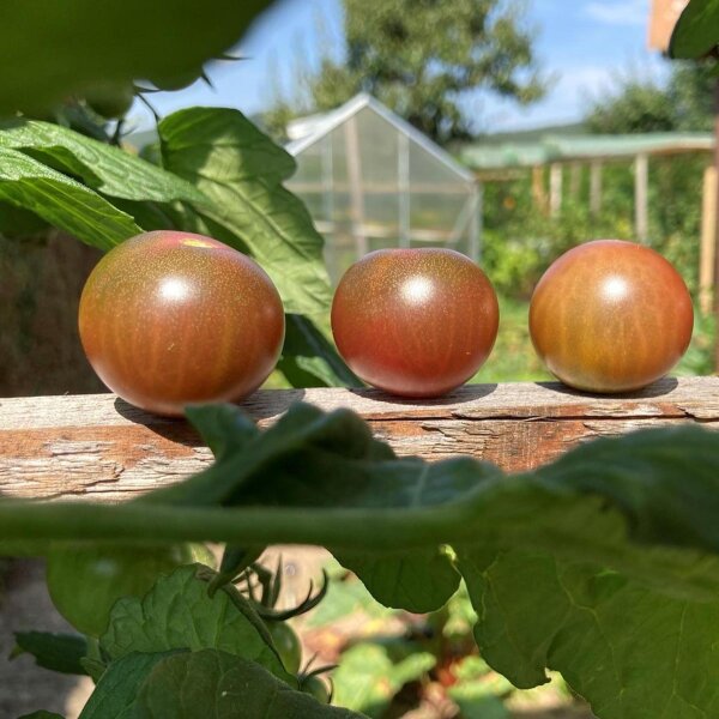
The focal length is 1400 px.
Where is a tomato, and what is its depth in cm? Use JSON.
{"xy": [180, 322], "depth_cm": 43.8}
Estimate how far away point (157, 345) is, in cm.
43.8
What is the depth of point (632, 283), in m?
0.467
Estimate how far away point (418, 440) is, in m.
0.441
